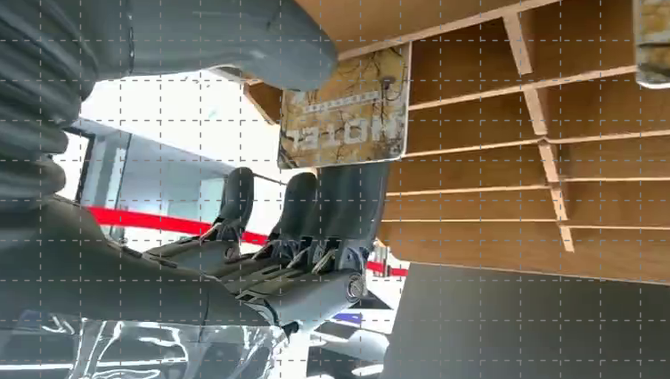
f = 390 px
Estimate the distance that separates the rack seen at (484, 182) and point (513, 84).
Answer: around 0.054 m
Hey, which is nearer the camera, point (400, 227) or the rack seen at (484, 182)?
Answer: the rack seen at (484, 182)
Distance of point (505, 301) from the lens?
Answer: around 0.265 m
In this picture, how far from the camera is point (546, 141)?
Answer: around 0.133 m
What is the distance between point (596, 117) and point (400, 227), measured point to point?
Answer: around 0.128 m
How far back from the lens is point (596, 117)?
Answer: around 0.126 m
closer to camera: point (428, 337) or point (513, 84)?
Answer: point (513, 84)
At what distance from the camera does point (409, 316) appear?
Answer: around 0.301 m
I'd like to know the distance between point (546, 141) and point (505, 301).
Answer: around 0.167 m
